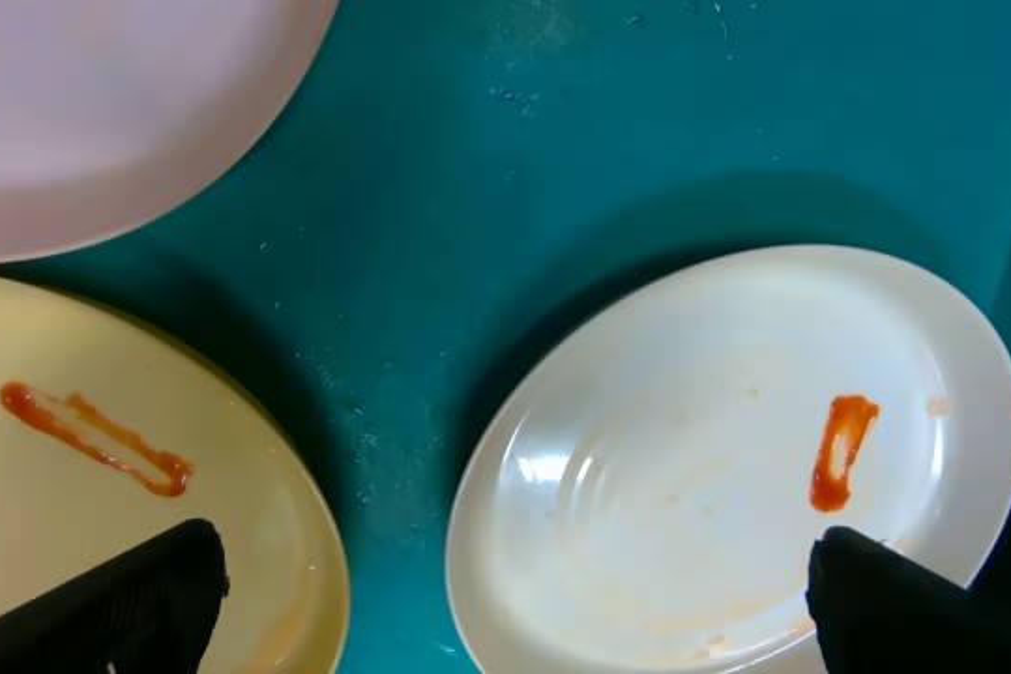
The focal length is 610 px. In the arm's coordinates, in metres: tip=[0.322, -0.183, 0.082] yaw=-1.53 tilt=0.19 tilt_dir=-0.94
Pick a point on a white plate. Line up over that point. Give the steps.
White plate: pixel (637, 527)
Spot straight below the gripper: (468, 353)
Gap right in the image ≈ 0.055 m
Gap up in the image ≈ -0.064 m
Image right, in the arm's axes = (cos(yaw), sin(yaw)) = (cos(-1.53), sin(-1.53)) = (0.041, -0.999)
Image up, in the arm's axes = (-sin(yaw), cos(yaw)) = (0.999, 0.041)
Move = gap right · image right + gap up · image up = 0.055 · (0.041, -0.999) + (-0.064) · (0.999, 0.041) = (-0.062, -0.058) m
New position = tip + move = (0.322, -0.183) + (-0.062, -0.058) = (0.260, -0.241) m
Length of the move = √((-0.062)² + (-0.058)²) = 0.085 m
Lined up already (within 0.02 m)? 0.085 ≥ 0.02, so no
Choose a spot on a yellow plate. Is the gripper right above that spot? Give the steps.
Yellow plate: pixel (30, 513)
Spot straight below the gripper: (468, 353)
Gap right in the image ≈ -0.125 m
Gap up in the image ≈ -0.043 m
Image right, in the arm's axes = (cos(yaw), sin(yaw)) = (cos(-1.53), sin(-1.53)) = (0.041, -0.999)
Image up, in the arm's axes = (-sin(yaw), cos(yaw)) = (0.999, 0.041)
Move = gap right · image right + gap up · image up = -0.125 · (0.041, -0.999) + (-0.043) · (0.999, 0.041) = (-0.048, 0.123) m
New position = tip + move = (0.322, -0.183) + (-0.048, 0.123) = (0.274, -0.060) m
Length of the move = √((-0.048)² + 0.123²) = 0.132 m
Lined up (within 0.02 m)? 0.132 ≥ 0.02, so no
